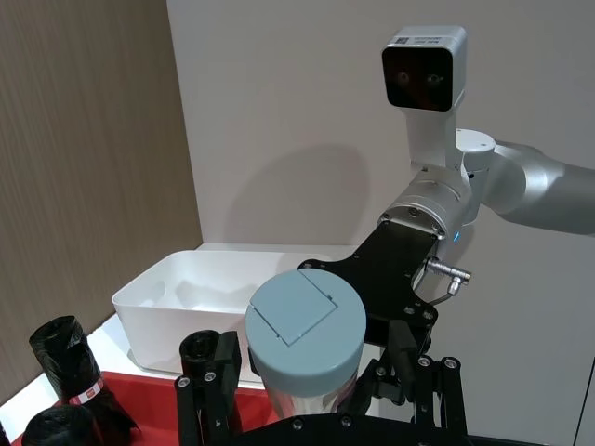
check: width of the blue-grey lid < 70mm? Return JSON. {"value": true}
